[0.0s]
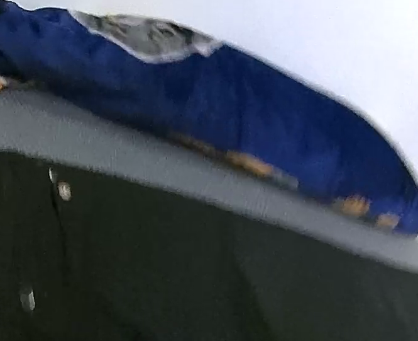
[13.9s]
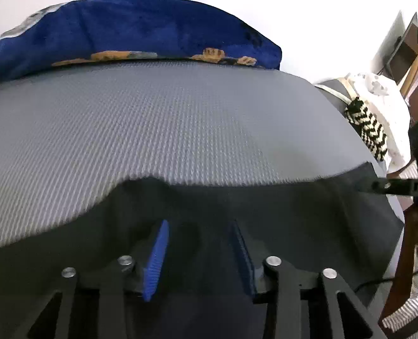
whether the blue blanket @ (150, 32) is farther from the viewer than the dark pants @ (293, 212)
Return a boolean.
true
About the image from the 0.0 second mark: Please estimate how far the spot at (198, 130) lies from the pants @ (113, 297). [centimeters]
17.7 centimeters
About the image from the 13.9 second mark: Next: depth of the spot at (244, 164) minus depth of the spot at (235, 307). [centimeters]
9.6 centimeters
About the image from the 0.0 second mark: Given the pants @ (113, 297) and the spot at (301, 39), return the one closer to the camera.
the pants @ (113, 297)
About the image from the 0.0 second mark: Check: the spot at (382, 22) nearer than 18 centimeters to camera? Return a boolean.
false
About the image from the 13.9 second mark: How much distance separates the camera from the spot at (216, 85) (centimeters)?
29.8 centimeters
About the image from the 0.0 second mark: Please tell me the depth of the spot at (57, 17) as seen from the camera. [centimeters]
33.1 centimeters
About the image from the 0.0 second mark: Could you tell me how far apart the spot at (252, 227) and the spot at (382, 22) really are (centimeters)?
32.5 centimeters
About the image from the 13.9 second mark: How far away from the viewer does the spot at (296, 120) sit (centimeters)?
32.5 centimeters
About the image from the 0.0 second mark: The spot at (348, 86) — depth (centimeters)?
49.7 centimeters
